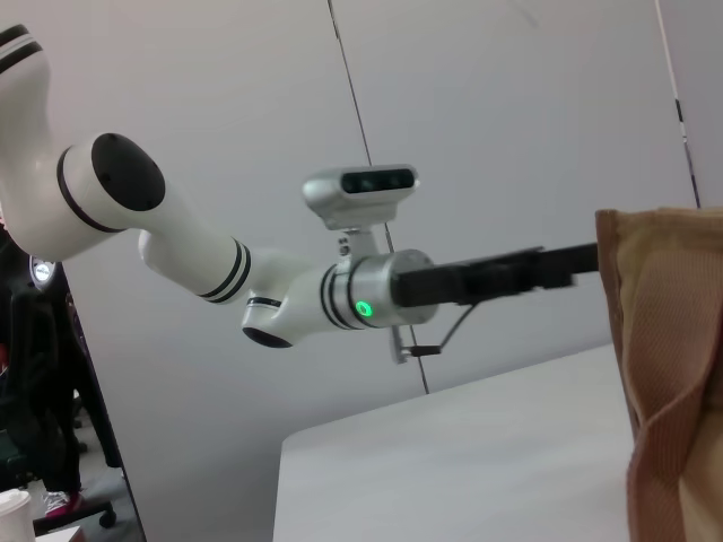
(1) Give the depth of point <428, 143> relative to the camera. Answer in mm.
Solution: 854 millimetres.
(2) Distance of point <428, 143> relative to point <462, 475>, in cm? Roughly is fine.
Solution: 42 centimetres.
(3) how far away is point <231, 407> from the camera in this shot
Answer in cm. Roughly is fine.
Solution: 85 centimetres.
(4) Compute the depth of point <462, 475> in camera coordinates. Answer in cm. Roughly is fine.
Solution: 60 centimetres.
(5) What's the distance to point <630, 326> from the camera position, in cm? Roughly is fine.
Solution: 24 centimetres.
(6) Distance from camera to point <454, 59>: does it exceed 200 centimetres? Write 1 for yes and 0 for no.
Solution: 0
